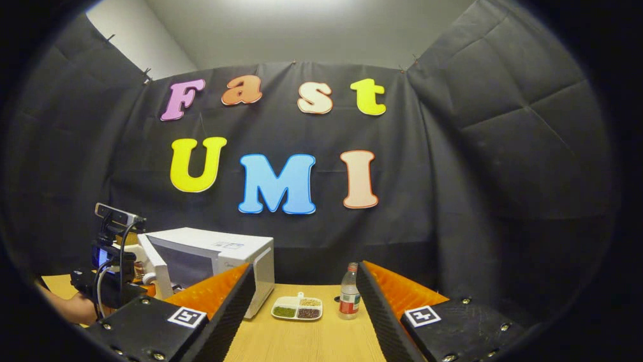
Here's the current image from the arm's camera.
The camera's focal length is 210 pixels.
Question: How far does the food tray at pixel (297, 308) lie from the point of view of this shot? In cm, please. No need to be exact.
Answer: about 52cm

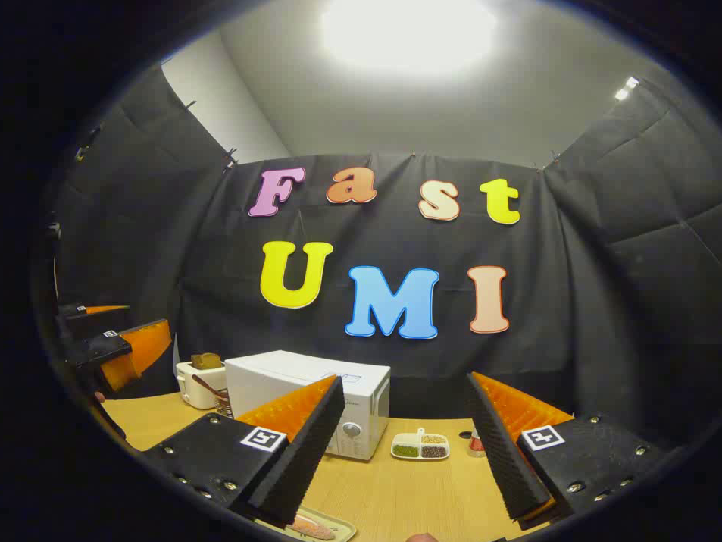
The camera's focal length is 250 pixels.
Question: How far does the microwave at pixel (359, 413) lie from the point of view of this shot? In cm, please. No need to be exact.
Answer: about 42cm

